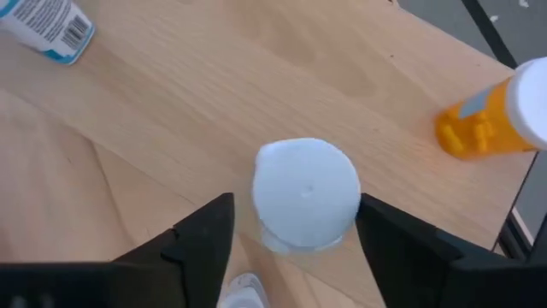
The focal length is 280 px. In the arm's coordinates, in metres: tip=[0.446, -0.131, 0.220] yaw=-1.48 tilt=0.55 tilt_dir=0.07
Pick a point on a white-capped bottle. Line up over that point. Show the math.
White-capped bottle: pixel (306, 193)
Spot straight below the gripper: (298, 202)
Offset right in the image ≈ 0.001 m
Offset up in the image ≈ 0.003 m
Image right, in the arm's axes = (cos(yaw), sin(yaw)) = (cos(-1.48), sin(-1.48)) = (0.091, -0.996)
Image up, in the arm's axes = (-sin(yaw), cos(yaw)) = (0.996, 0.091)
Move = offset right * image right + offset up * image up = 0.001 * (0.091, -0.996) + 0.003 * (0.996, 0.091) = (0.003, -0.001) m
Goal = tip + move = (0.446, -0.131) + (0.003, -0.001) = (0.449, -0.132) m
Length of the move = sqrt(0.003^2 + (-0.001)^2) = 0.003 m
Lined up to begin with (within 0.02 m)? 0.003 < 0.02, so yes
